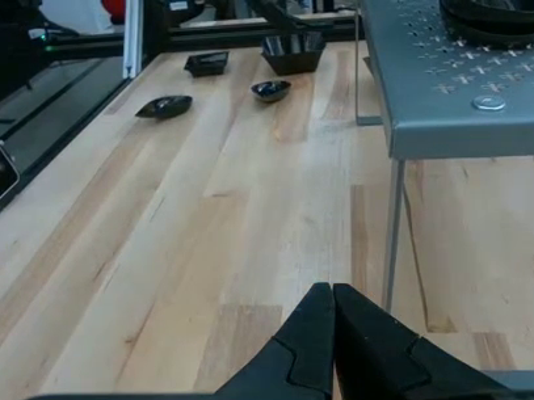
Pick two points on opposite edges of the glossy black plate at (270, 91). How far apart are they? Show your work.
Actual span ≈ 4.4 cm
Edge pixels: (254, 94), (289, 89)
Span in the image = √((289 - 254)² + (94 - 89)²) = 35 px
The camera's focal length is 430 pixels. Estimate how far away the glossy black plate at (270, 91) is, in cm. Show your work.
Depth = focal length × actual span / span in the image = 430 × 4.4 / 35 = 54.1 cm
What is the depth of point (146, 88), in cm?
59.9
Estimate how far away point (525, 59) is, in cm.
15.2
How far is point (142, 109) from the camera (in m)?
0.51
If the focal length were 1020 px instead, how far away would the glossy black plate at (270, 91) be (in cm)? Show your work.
Depth = focal length × actual span / span in the image = 1020 × 4.4 / 35 = 128.2 cm
